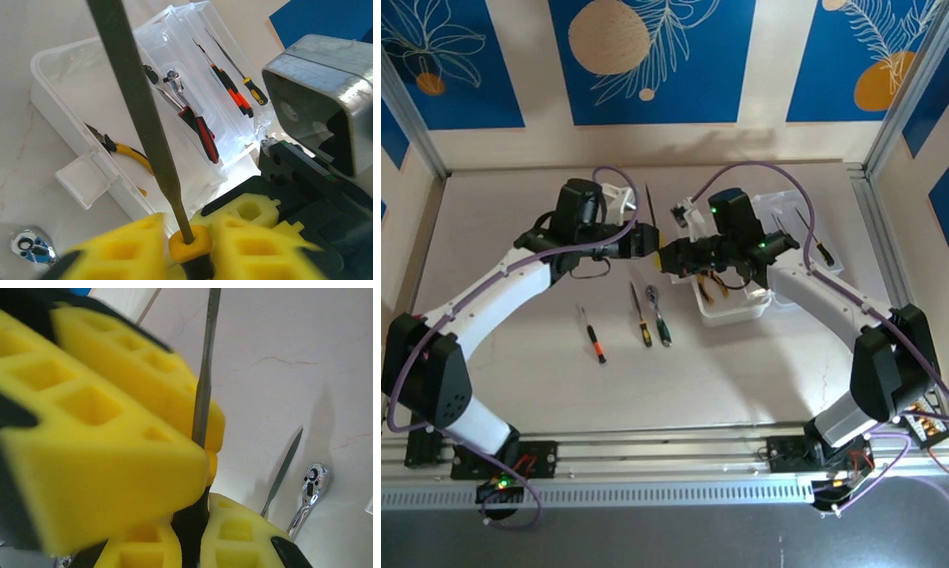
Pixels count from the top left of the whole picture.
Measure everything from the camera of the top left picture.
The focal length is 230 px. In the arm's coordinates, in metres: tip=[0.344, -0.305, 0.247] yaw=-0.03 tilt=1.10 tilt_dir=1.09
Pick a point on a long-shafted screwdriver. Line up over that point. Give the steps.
Long-shafted screwdriver: at (140, 105)
Where the gripper would land: (55, 246)
Gap right in the picture ≈ -0.044 m, after correcting for the viewing angle (in raw pixels, the point is right of the landing spot)
Gap up in the picture ≈ 0.022 m
Picture right, in the arm's axes = (cos(yaw), sin(yaw)) = (cos(-0.03), sin(-0.03)) = (1.000, -0.030)
Picture up, in the arm's axes = (-sin(yaw), cos(yaw)) = (0.030, 1.000)
Move = gap right · picture right + gap up · picture up = -0.044 · (1.000, -0.030) + 0.022 · (0.030, 1.000) = (-0.043, 0.023) m
Target = tip + move = (0.344, -0.305) + (-0.043, 0.023) = (0.301, -0.282) m
Distance to move = √((-0.043)² + 0.023²) = 0.049 m
Lined up already (within 0.02 m)? 0.049 ≥ 0.02, so no
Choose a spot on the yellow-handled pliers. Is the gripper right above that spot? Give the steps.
Yellow-handled pliers: at (131, 153)
Where the gripper would land: (55, 246)
Gap right in the picture ≈ 0.067 m
Gap up in the picture ≈ 0.123 m
Picture right, in the arm's axes = (cos(yaw), sin(yaw)) = (cos(-0.03), sin(-0.03)) = (1.000, -0.030)
Picture up, in the arm's axes = (-sin(yaw), cos(yaw)) = (0.030, 1.000)
Move = gap right · picture right + gap up · picture up = 0.067 · (1.000, -0.030) + 0.123 · (0.030, 1.000) = (0.071, 0.121) m
Target = tip + move = (0.344, -0.305) + (0.071, 0.121) = (0.415, -0.184) m
Distance to move = √(0.071² + 0.121²) = 0.140 m
Lined up (within 0.02 m)? 0.140 ≥ 0.02, so no
